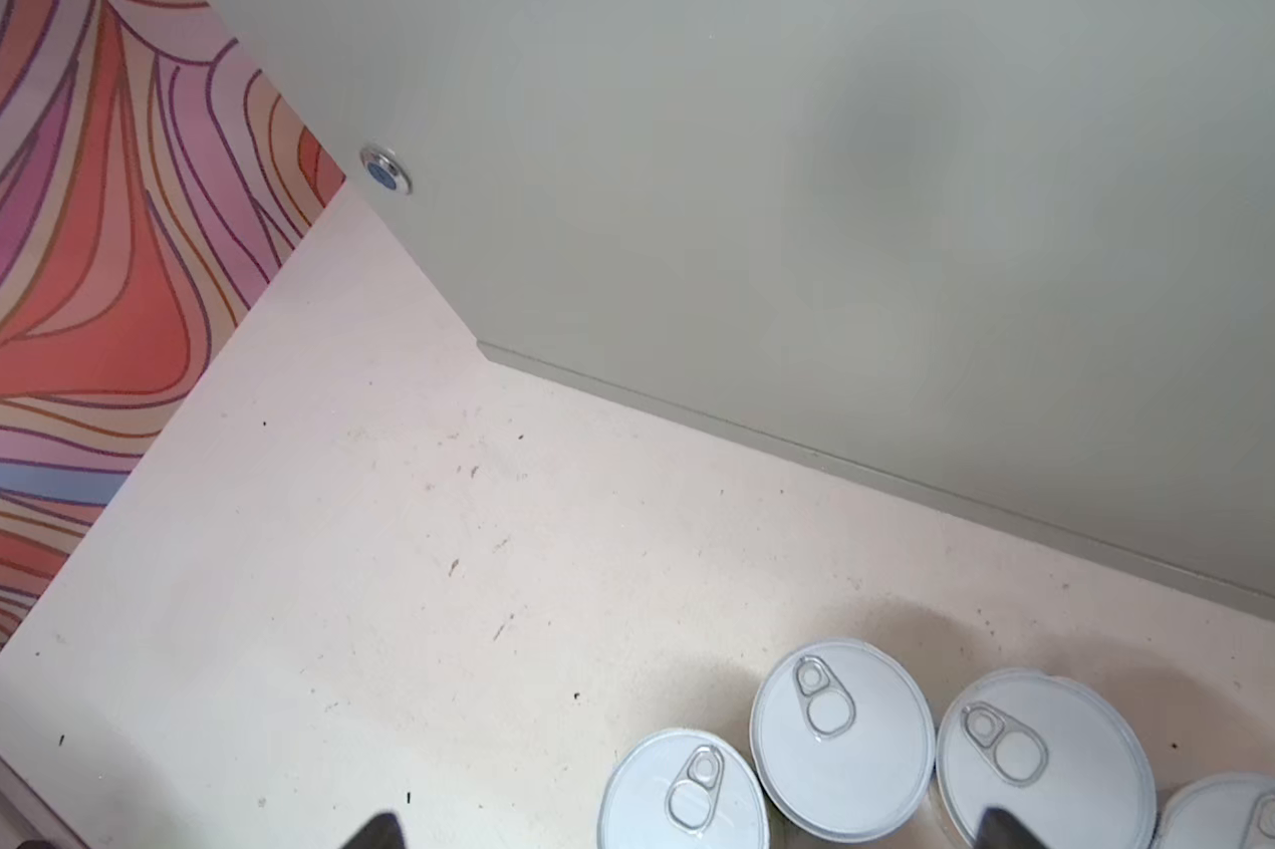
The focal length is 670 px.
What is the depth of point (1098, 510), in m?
0.305
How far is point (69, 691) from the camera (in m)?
0.475
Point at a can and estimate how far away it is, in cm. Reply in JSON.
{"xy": [840, 714], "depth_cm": 28.5}
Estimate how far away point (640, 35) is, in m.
0.202
